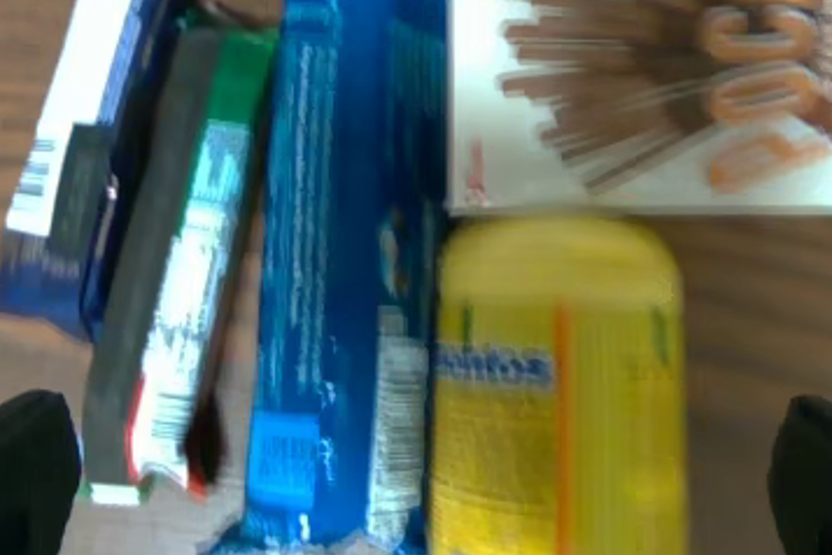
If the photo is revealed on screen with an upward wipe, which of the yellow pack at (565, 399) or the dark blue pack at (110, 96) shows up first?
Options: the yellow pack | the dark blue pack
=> the yellow pack
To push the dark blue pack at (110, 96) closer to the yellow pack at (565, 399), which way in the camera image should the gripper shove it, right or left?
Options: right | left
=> right
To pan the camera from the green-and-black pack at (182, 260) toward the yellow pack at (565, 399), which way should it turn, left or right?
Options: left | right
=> right
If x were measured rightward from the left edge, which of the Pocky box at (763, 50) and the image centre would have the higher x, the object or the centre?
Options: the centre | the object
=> the object
